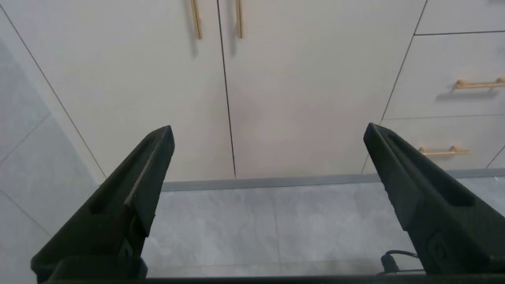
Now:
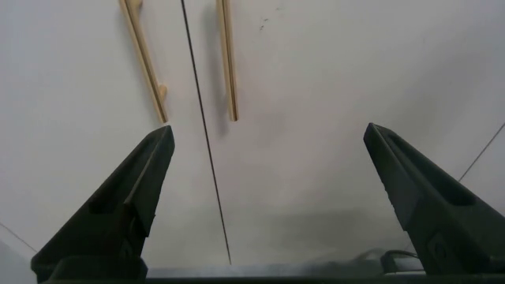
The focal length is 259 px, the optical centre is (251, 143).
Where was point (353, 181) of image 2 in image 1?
[316, 94]
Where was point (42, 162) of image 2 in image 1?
[125, 69]
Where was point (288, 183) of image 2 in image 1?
[274, 94]
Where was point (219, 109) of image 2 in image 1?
[231, 34]
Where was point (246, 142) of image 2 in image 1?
[247, 58]
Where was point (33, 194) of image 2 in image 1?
[114, 96]
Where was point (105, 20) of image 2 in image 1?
out of view
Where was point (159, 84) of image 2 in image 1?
[199, 16]
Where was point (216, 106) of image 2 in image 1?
[230, 31]
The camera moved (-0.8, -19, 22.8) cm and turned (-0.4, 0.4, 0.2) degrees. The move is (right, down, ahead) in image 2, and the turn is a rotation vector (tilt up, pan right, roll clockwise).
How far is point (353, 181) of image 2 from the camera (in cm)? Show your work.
Same point in image 1: (316, 94)
Lens distortion: small
With the camera's turn undone = (316, 94) rotated by (0.4, -0.4, -0.2) degrees = (314, 92)
Disparity in y = 92 - 181 = -89 px
Pixels from centre = 92 - 143 = -51 px
Depth = (focal length * move down - pixels from centre * move ahead) / disparity = (259 * (-19) - (-51) * 22.8) / (-89) = (-4921 - (-1162.8)) / (-89) = -3758.2 / (-89) = 42.2 cm
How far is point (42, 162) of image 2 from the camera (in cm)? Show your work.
Same point in image 1: (125, 69)
Lens distortion: small
With the camera's turn undone = (125, 69) rotated by (0.4, -0.4, -0.2) degrees = (122, 67)
Disparity in y = 67 - 162 = -95 px
Pixels from centre = 67 - 143 = -76 px
Depth = (focal length * move down - pixels from centre * move ahead) / disparity = (259 * (-19) - (-76) * 22.8) / (-95) = (-4921 - (-1732.8)) / (-95) = -3188.2 / (-95) = 33.6 cm
